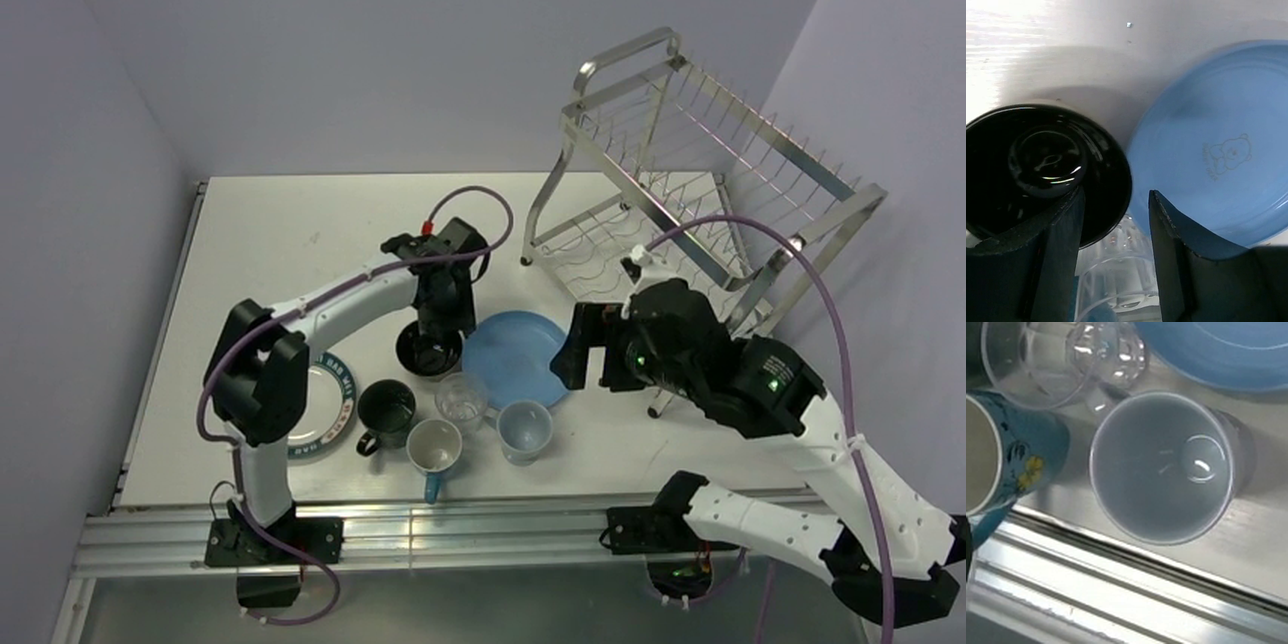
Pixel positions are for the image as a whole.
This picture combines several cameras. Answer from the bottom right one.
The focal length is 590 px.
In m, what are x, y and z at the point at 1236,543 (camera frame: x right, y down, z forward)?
(0.076, 0.042, 0.411)

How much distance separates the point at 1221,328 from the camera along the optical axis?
15.42 inches

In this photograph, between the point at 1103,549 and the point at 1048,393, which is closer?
the point at 1048,393

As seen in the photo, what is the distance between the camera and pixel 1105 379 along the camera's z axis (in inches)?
15.26

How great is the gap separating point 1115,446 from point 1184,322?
0.112 m

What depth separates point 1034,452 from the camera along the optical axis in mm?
392

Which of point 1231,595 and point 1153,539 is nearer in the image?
point 1153,539

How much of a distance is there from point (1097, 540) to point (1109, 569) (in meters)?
0.024

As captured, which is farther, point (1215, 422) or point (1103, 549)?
point (1103, 549)

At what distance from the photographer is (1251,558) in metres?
0.408

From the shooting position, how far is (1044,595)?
1.584 feet

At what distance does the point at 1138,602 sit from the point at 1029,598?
97 millimetres

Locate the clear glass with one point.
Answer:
(1058, 342)

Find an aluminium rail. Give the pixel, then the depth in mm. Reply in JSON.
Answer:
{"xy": [1160, 611], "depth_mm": 440}

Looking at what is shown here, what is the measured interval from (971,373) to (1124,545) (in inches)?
6.59

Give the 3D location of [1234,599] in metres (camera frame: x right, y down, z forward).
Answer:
(0.076, 0.082, 0.415)

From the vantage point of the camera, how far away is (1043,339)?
0.403 m

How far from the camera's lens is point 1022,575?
490mm

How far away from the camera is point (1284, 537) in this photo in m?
0.396
